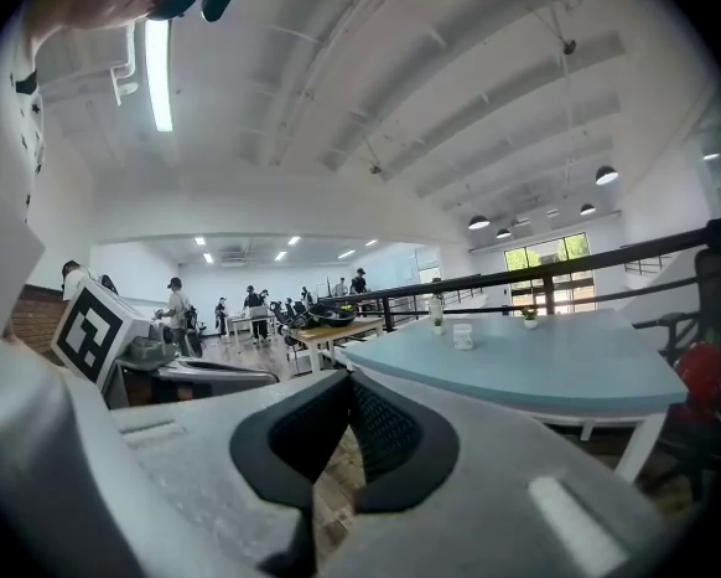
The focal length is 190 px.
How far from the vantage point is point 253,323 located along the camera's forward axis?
16.439ft

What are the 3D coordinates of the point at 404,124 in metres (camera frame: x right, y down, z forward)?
(0.814, -2.890, 2.631)

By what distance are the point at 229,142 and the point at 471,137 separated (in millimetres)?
4453

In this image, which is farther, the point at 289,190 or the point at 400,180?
the point at 400,180

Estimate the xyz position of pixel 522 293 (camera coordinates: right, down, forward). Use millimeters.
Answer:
(5373, 187, 5207)

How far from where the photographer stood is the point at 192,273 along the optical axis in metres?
4.927

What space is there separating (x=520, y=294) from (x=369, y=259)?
17.182 feet

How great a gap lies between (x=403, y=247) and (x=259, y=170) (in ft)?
14.144

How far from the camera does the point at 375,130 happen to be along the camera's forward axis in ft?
8.656

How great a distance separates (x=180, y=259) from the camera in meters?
4.668

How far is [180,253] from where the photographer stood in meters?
4.631

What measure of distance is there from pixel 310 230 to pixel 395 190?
269.6cm

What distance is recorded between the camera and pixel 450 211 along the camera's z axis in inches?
220.50

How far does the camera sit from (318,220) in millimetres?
3266

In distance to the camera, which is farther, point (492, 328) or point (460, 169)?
point (460, 169)

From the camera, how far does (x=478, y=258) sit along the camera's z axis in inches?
226.94

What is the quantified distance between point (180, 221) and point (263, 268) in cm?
391.5

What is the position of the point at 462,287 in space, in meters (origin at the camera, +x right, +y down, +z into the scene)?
(0.752, -0.010, 1.295)

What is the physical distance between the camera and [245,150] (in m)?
2.342

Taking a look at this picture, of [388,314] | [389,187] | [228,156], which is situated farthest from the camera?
[389,187]

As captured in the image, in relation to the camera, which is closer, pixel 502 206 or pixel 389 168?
pixel 389 168

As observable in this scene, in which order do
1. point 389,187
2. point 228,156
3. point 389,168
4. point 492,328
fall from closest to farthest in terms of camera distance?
point 492,328 → point 228,156 → point 389,168 → point 389,187

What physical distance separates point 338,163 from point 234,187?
6.567 ft
